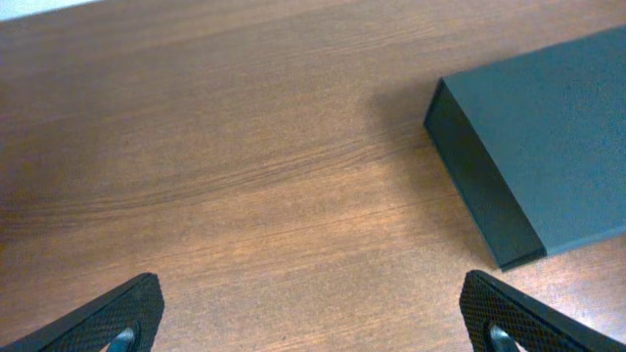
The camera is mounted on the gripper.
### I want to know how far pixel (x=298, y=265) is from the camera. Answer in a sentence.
The picture puts pixel (x=298, y=265) at a depth of 32.5 centimeters.

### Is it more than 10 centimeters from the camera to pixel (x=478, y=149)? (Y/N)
Y

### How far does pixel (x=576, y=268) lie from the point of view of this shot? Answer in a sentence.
The distance between the lens and pixel (x=576, y=268) is 30.3 centimeters.

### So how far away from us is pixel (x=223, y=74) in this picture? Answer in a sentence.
Relative to the camera, pixel (x=223, y=74) sits at a depth of 44.5 centimeters.

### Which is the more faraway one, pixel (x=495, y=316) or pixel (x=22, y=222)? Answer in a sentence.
Of pixel (x=495, y=316) and pixel (x=22, y=222), the more distant from the viewpoint is pixel (x=22, y=222).

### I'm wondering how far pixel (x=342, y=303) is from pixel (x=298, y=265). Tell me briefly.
Straight-line distance, pixel (x=298, y=265) to pixel (x=342, y=303): 5.7 centimeters.

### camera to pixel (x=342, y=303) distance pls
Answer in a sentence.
In this image, the depth of pixel (x=342, y=303) is roughly 30.6 centimeters.

